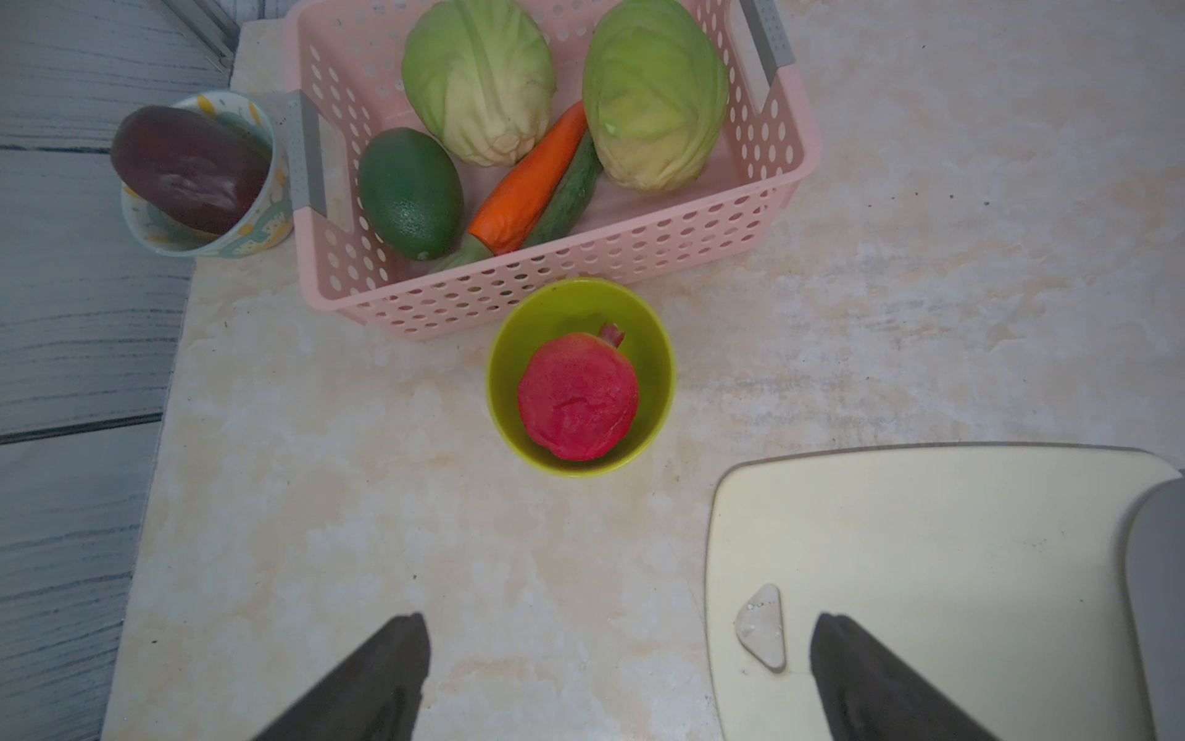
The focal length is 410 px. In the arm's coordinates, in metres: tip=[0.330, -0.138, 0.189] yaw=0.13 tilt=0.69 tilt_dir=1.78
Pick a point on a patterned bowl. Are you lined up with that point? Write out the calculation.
Patterned bowl: at (261, 230)
Going straight down, the gripper lands at: (622, 534)
Gap right in the picture ≈ -0.255 m
Gap up in the picture ≈ 0.198 m
Picture right, in the arm's axes = (cos(yaw), sin(yaw)) = (cos(0.13), sin(0.13)) = (0.992, 0.130)
Picture up, in the arm's axes = (-sin(yaw), cos(yaw)) = (-0.130, 0.992)
Move = gap right × picture right + gap up × picture up = -0.255 × (0.992, 0.130) + 0.198 × (-0.130, 0.992) = (-0.279, 0.163) m
Goal = tip + move = (0.330, -0.138) + (-0.279, 0.163) = (0.051, 0.025) m
Distance to move = √((-0.279)² + 0.163²) = 0.323 m
Lined up (within 0.02 m)? 0.323 ≥ 0.02, so no
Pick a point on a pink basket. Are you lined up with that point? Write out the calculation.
Pink basket: at (639, 235)
Going straight down, the gripper lands at: (622, 534)
Gap right in the picture ≈ 0.015 m
Gap up in the picture ≈ 0.158 m
Picture right, in the arm's axes = (cos(yaw), sin(yaw)) = (cos(0.13), sin(0.13)) = (0.992, 0.130)
Picture up, in the arm's axes = (-sin(yaw), cos(yaw)) = (-0.130, 0.992)
Move = gap right × picture right + gap up × picture up = 0.015 × (0.992, 0.130) + 0.158 × (-0.130, 0.992) = (-0.006, 0.159) m
Goal = tip + move = (0.330, -0.138) + (-0.006, 0.159) = (0.324, 0.021) m
Distance to move = √((-0.006)² + 0.159²) = 0.159 m
Lined up (within 0.02 m)? 0.159 ≥ 0.02, so no
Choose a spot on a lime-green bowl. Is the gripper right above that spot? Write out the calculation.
Lime-green bowl: at (574, 304)
Going straight down, the gripper lands at: (622, 534)
Gap right in the picture ≈ -0.027 m
Gap up in the picture ≈ 0.133 m
Picture right, in the arm's axes = (cos(yaw), sin(yaw)) = (cos(0.13), sin(0.13)) = (0.992, 0.130)
Picture up, in the arm's axes = (-sin(yaw), cos(yaw)) = (-0.130, 0.992)
Move = gap right × picture right + gap up × picture up = -0.027 × (0.992, 0.130) + 0.133 × (-0.130, 0.992) = (-0.044, 0.128) m
Goal = tip + move = (0.330, -0.138) + (-0.044, 0.128) = (0.286, -0.010) m
Distance to move = √((-0.044)² + 0.128²) = 0.135 m
Lined up (within 0.02 m)? 0.135 ≥ 0.02, so no
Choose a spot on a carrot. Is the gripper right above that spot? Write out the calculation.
Carrot: at (508, 214)
Going straight down, the gripper lands at: (622, 534)
Gap right in the picture ≈ -0.073 m
Gap up in the picture ≈ 0.197 m
Picture right, in the arm's axes = (cos(yaw), sin(yaw)) = (cos(0.13), sin(0.13)) = (0.992, 0.130)
Picture up, in the arm's axes = (-sin(yaw), cos(yaw)) = (-0.130, 0.992)
Move = gap right × picture right + gap up × picture up = -0.073 × (0.992, 0.130) + 0.197 × (-0.130, 0.992) = (-0.098, 0.186) m
Goal = tip + move = (0.330, -0.138) + (-0.098, 0.186) = (0.232, 0.048) m
Distance to move = √((-0.098)² + 0.186²) = 0.210 m
Lined up (within 0.02 m)? 0.210 ≥ 0.02, so no
